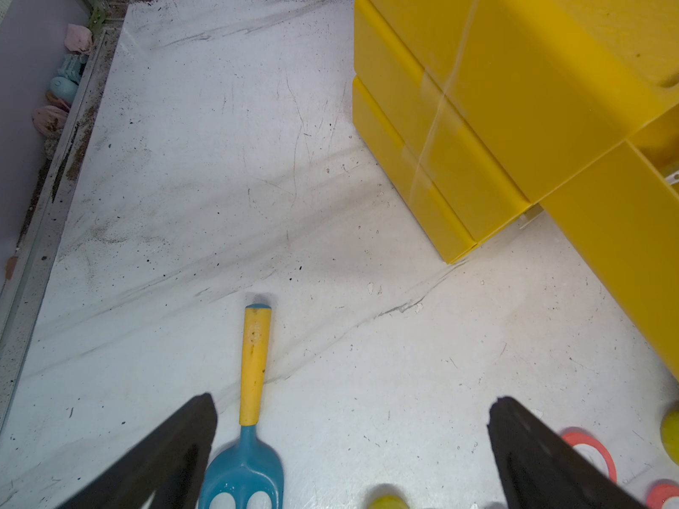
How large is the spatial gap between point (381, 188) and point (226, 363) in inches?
9.68

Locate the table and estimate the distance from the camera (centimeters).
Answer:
(175, 221), 34.0 centimeters

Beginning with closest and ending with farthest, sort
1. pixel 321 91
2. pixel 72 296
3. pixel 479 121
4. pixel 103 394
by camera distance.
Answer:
1. pixel 479 121
2. pixel 103 394
3. pixel 72 296
4. pixel 321 91

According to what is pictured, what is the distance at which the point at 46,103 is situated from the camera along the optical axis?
0.419 meters

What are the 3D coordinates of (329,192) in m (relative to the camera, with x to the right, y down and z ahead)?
(-0.012, -0.070, 0.343)

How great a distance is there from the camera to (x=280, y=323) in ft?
1.003

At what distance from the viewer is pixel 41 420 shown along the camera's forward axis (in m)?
0.291

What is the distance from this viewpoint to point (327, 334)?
30.1 cm

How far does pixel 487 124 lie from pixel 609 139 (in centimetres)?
6.6

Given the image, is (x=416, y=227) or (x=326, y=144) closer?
(x=416, y=227)

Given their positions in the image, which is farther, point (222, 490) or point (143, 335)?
point (143, 335)

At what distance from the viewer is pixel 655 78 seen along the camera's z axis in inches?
4.16

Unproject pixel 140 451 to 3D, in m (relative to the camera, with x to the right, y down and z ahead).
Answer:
(-0.047, 0.044, 0.071)

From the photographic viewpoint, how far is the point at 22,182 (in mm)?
379

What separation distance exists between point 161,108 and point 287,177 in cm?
19.1

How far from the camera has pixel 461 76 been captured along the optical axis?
6.52 inches

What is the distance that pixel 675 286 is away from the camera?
119 millimetres

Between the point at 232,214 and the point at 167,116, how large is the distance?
160 millimetres
